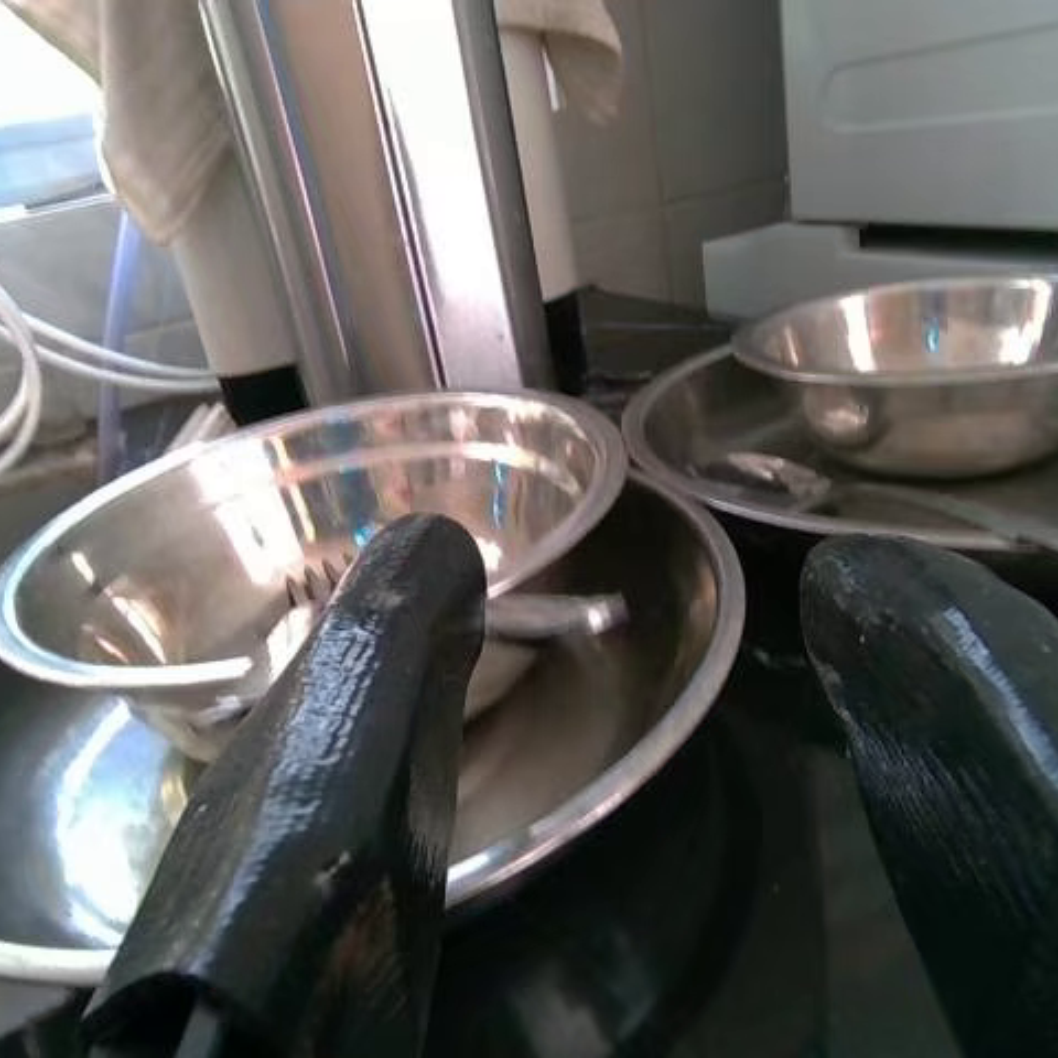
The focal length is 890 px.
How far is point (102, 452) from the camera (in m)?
0.49
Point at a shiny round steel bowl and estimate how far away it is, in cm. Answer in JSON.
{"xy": [146, 594], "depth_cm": 21.9}
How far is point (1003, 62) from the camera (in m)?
0.39
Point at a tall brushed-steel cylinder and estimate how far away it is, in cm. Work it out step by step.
Location: (371, 111)
Opposite edges: (261, 211), (518, 169)
Apparent size = √((518 − 261)² + (211 − 169)²) = 260 px
Actual size ≈ 10.1 cm
Depth = focal length × actual size / apparent size = 890 × 10.1 / 260 = 34.6 cm
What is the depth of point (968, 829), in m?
0.07
